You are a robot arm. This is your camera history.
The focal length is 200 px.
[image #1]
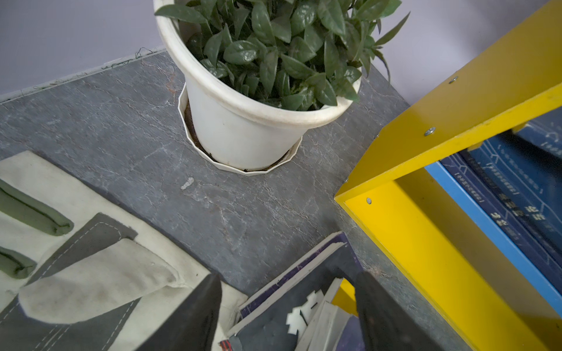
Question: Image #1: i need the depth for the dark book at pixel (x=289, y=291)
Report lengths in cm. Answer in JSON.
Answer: {"answer_cm": 19.3}

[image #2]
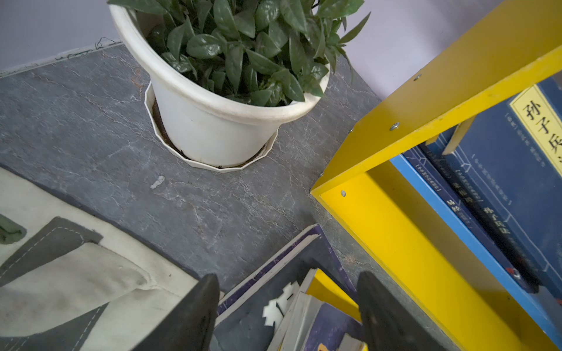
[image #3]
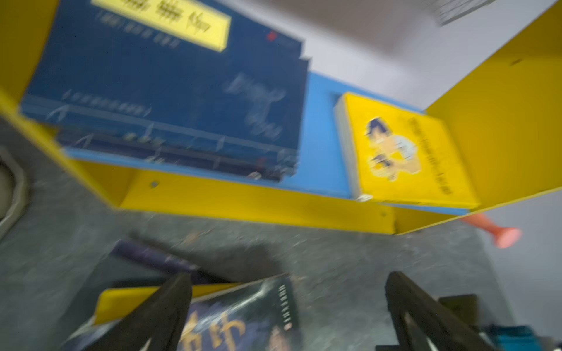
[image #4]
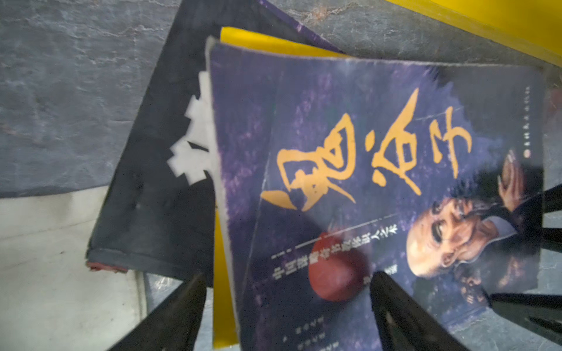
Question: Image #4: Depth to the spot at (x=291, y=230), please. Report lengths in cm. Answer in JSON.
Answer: {"answer_cm": 8.1}

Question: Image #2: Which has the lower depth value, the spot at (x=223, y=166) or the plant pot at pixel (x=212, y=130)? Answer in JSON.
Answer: {"answer": "plant pot at pixel (x=212, y=130)"}

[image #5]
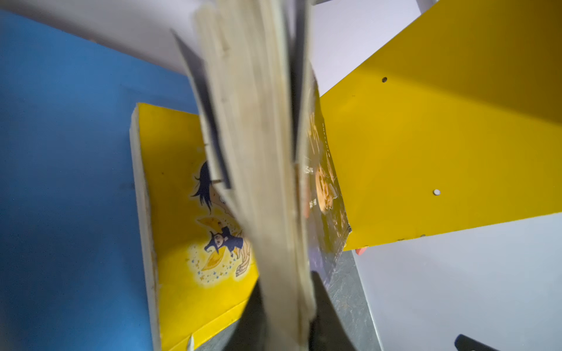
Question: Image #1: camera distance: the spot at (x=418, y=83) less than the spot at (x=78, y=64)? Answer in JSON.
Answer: {"answer": false}

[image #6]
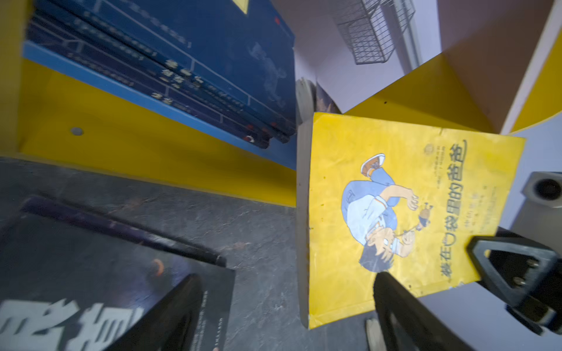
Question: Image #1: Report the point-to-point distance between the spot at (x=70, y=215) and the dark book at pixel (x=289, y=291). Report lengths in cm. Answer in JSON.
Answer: {"answer_cm": 21.0}

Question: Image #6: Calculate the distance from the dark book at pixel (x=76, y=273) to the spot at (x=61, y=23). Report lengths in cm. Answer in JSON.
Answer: {"answer_cm": 16.9}

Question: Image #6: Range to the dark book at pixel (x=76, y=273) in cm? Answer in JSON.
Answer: {"answer_cm": 16.0}

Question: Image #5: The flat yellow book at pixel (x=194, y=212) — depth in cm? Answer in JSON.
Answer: {"answer_cm": 13.6}

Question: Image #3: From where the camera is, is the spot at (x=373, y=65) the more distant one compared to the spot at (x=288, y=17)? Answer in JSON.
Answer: {"answer": true}

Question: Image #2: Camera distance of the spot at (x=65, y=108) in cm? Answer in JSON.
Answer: {"answer_cm": 20.7}

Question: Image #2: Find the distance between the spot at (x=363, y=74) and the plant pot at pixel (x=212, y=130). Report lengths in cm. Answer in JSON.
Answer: {"answer_cm": 47.7}

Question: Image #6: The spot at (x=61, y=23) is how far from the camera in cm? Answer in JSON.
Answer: {"answer_cm": 11.2}

